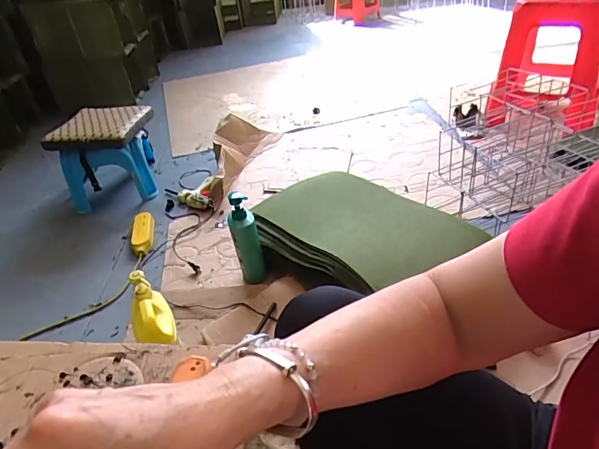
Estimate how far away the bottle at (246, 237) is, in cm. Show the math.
Opposite edges: (232, 191), (258, 283)
Physical span ≈ 24.3 cm
Span in pixels = √((258 - 232)² + (283 - 191)²) = 96 px
Focal length ≈ 440 px
Distance from the camera = focal length · physical span / span in pixels = 440 · 24.3 / 96 = 111.4 cm
